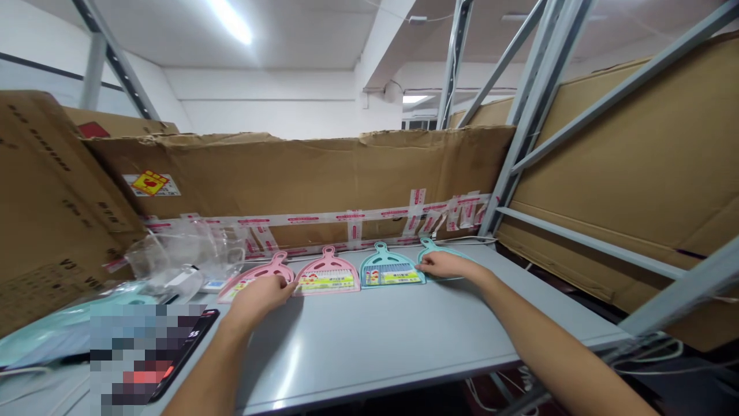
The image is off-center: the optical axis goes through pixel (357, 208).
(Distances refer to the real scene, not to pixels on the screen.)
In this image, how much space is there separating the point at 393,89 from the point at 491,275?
11.425 ft

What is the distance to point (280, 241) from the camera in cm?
57.2

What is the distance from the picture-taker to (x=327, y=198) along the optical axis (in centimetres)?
49.5

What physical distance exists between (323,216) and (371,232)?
0.573ft

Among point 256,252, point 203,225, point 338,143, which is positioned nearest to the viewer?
point 338,143

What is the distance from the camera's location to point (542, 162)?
1.605 ft

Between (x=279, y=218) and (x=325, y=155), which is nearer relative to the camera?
(x=325, y=155)

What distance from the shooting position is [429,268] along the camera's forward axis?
17.78 inches

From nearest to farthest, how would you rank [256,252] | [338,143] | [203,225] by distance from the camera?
[338,143], [203,225], [256,252]

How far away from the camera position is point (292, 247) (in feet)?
1.960

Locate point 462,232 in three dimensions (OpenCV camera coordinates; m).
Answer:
(0.392, 0.119, 0.687)

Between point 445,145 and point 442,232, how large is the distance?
0.399m

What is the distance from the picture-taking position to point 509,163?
52.6 cm

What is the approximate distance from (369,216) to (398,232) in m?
0.158

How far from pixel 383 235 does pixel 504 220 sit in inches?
16.59

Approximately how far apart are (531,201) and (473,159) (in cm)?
23.6

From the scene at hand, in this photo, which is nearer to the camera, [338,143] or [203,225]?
[338,143]

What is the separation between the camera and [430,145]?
0.466 meters

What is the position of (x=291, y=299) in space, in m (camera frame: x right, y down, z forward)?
(-0.162, 0.289, 0.446)

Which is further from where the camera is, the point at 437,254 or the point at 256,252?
the point at 256,252

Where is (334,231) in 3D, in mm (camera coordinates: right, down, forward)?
(-78, 95, 596)

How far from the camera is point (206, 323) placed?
0.375m

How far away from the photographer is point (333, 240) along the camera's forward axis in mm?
613
